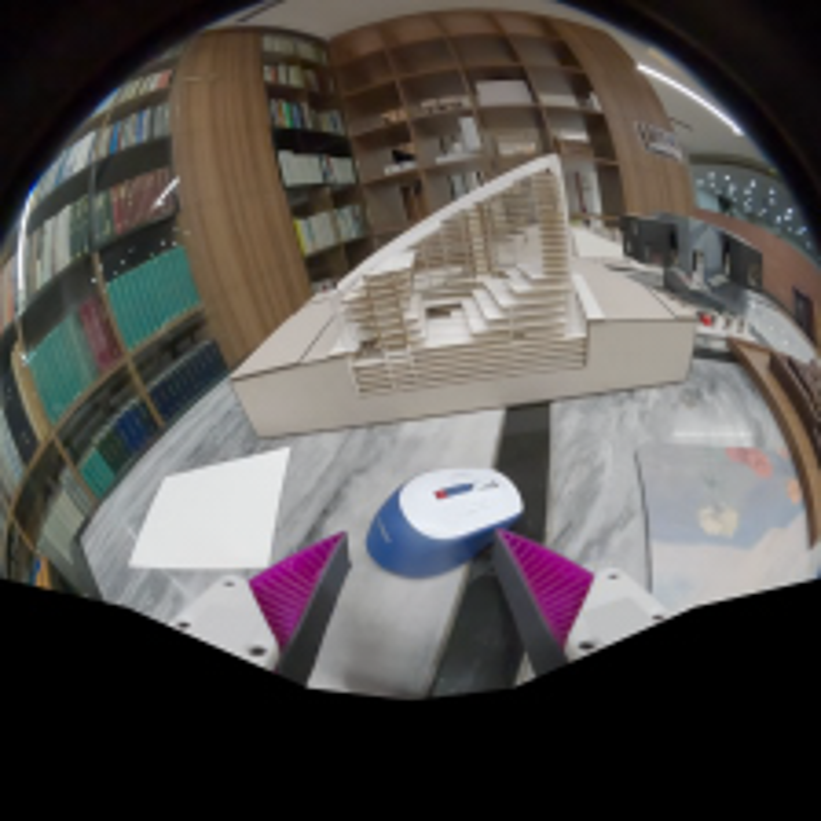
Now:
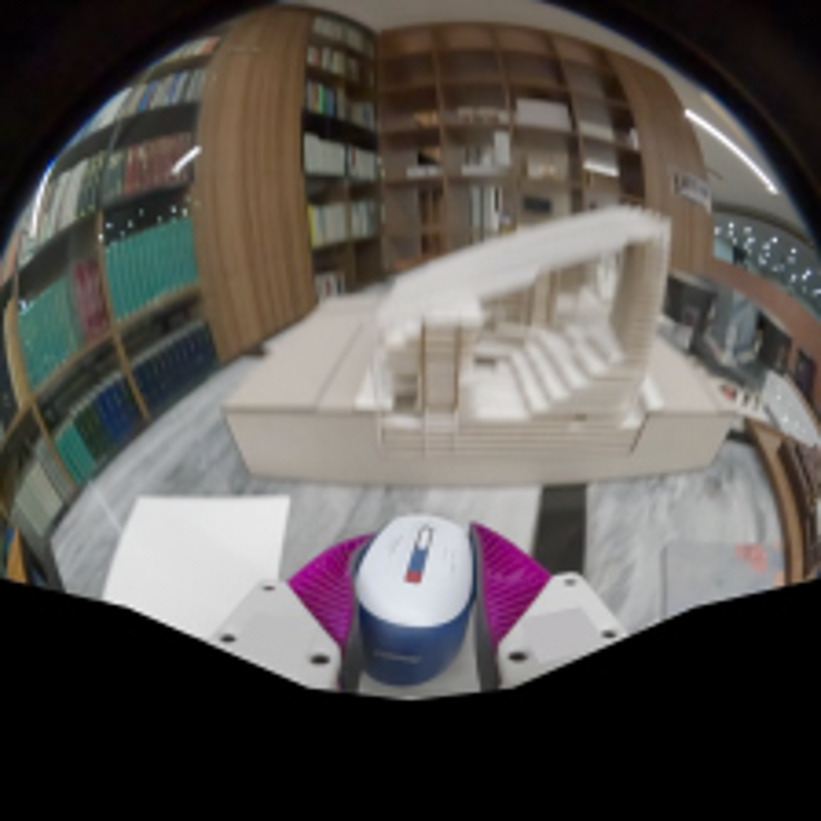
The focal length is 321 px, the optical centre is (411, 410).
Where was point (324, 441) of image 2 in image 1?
[311, 391]
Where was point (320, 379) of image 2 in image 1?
[305, 345]
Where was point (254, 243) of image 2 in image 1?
[248, 261]
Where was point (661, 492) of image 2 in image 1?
[631, 404]
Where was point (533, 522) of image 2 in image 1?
[496, 436]
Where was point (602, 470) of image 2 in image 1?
[564, 389]
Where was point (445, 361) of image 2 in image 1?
[387, 303]
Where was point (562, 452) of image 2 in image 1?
[514, 371]
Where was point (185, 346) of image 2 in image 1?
[196, 364]
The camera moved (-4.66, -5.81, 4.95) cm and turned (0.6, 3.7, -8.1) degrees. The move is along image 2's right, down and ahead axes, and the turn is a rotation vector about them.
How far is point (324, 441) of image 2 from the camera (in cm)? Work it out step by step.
Same point in image 1: (311, 391)
Lens distortion: small
Corrected for the turn = (311, 391) rotated by (-0.6, -3.7, 8.1) degrees = (291, 378)
Disparity in y = 378 − 441 = -63 px
Pixels from centre = 378 − 410 = -32 px
Depth = (focal length × move down − pixels from centre × move ahead) / disparity = (321 × (-5.81) − (-32) × 4.95) / (-63) = (-1865.01 − (-158.4)) / (-63) = -1706.61 / (-63) = 27.1 cm
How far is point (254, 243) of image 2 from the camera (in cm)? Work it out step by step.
Same point in image 1: (248, 261)
Lens distortion: too large to triangulate
Depth by eye ≈ 127.7 cm
